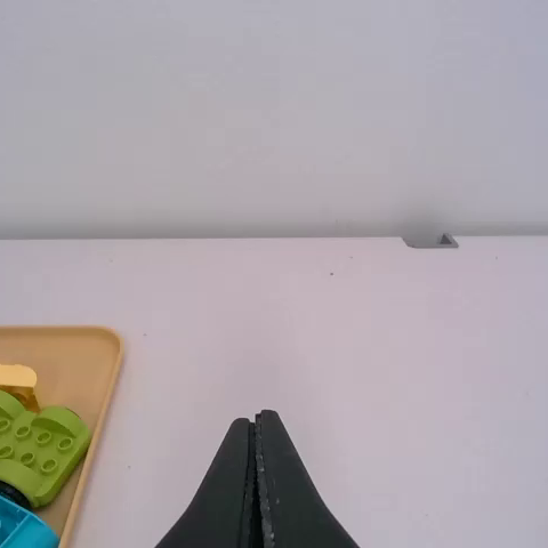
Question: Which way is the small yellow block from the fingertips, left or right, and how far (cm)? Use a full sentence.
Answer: To line the gripper up with the small yellow block, it needs to move 17.2 centimeters left.

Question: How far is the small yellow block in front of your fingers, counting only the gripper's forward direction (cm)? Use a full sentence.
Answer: The forward offset of the small yellow block from the gripper's fingertips along the gripper's axis is 17.5 centimeters.

